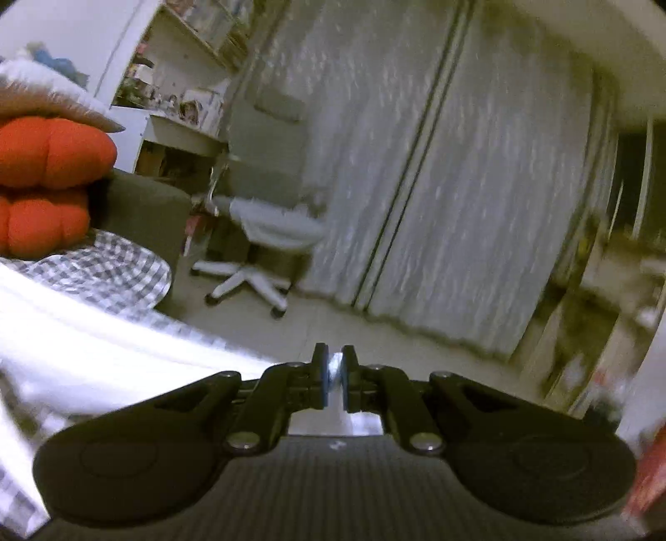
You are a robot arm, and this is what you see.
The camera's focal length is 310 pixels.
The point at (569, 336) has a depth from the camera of 1.63 m.
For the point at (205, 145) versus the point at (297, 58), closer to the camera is the point at (205, 145).
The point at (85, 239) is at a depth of 0.46 m.
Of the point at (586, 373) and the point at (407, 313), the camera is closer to the point at (586, 373).
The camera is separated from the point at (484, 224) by 1.70 m.
